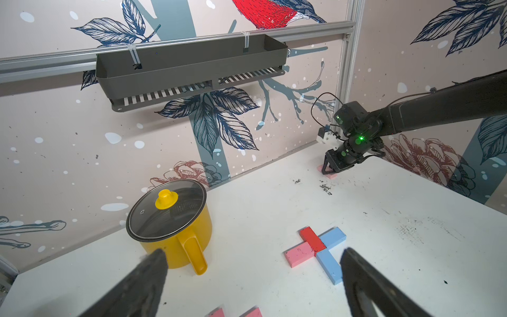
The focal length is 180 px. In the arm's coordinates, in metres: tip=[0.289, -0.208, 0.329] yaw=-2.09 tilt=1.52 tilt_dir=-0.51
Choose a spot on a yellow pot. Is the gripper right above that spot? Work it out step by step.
Yellow pot: at (168, 219)
Where the gripper would land: below the image
Error right in the image ~ -0.194 m
Error up in the image ~ 0.202 m
Image right, in the arm's axes = (cos(yaw), sin(yaw)) = (cos(-2.09), sin(-2.09)) = (-0.496, -0.868)
Image up, in the arm's axes = (-sin(yaw), cos(yaw)) = (0.868, -0.496)
Move = error right * image right + error up * image up = -0.194 * (-0.496, -0.868) + 0.202 * (0.868, -0.496) = (0.272, 0.068) m
Goal = tip + move = (0.289, -0.208) + (0.272, 0.068) = (0.561, -0.140) m
Distance to move = sqrt(0.272**2 + 0.068**2) = 0.280 m
Lined up (within 0.02 m)? 0.280 >= 0.02, so no
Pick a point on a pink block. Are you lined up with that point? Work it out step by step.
Pink block: at (301, 252)
Where the gripper would land: below the image
Error right in the image ~ 0.084 m
Error up in the image ~ 0.190 m
Image right, in the arm's axes = (cos(yaw), sin(yaw)) = (cos(-2.09), sin(-2.09)) = (-0.496, -0.868)
Image up, in the arm's axes = (-sin(yaw), cos(yaw)) = (0.868, -0.496)
Move = error right * image right + error up * image up = 0.084 * (-0.496, -0.868) + 0.190 * (0.868, -0.496) = (0.123, -0.167) m
Goal = tip + move = (0.289, -0.208) + (0.123, -0.167) = (0.412, -0.375) m
Distance to move = sqrt(0.123**2 + (-0.167)**2) = 0.207 m
Lined up (within 0.02 m)? 0.207 >= 0.02, so no
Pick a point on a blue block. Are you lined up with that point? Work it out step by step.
Blue block: at (331, 267)
Where the gripper would land: below the image
Error right in the image ~ 0.137 m
Error up in the image ~ 0.155 m
Image right, in the arm's axes = (cos(yaw), sin(yaw)) = (cos(-2.09), sin(-2.09)) = (-0.496, -0.868)
Image up, in the arm's axes = (-sin(yaw), cos(yaw)) = (0.868, -0.496)
Move = error right * image right + error up * image up = 0.137 * (-0.496, -0.868) + 0.155 * (0.868, -0.496) = (0.067, -0.196) m
Goal = tip + move = (0.289, -0.208) + (0.067, -0.196) = (0.356, -0.404) m
Distance to move = sqrt(0.067**2 + (-0.196)**2) = 0.207 m
Lined up (within 0.02 m)? 0.207 >= 0.02, so no
